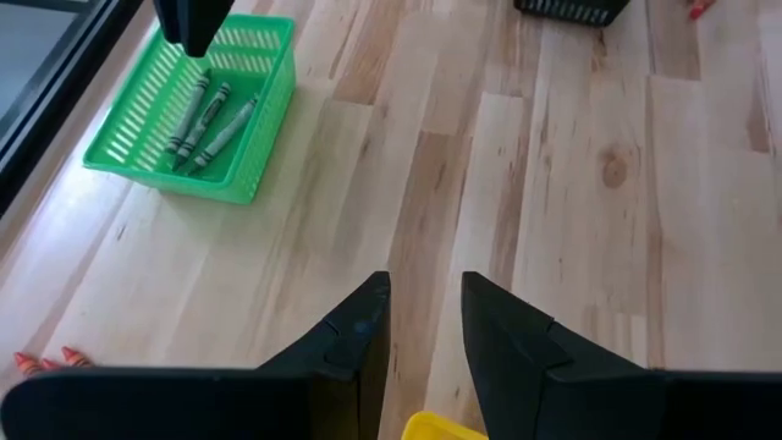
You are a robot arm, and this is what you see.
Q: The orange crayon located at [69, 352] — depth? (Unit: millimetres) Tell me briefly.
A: 272 mm.
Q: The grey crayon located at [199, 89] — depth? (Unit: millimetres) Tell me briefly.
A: 348 mm.
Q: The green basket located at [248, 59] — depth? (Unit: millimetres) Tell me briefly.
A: 340 mm.
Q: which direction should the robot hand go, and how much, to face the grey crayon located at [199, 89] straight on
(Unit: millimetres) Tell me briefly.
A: Shift 183 mm to the left and 48 mm up.
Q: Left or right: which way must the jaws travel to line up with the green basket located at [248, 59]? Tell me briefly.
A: I'd say left.
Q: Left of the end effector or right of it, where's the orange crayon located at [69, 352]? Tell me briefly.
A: Left, as far as I can tell.
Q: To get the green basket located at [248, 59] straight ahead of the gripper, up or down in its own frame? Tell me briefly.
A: It's up in the gripper's frame.
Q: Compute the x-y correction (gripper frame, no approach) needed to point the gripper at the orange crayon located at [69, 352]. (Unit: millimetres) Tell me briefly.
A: Shift 236 mm to the left and 122 mm down.
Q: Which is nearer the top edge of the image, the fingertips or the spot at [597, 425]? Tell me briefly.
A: The fingertips are nearer the top of the image than the spot at [597, 425].
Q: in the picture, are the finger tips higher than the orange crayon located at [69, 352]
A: Yes.
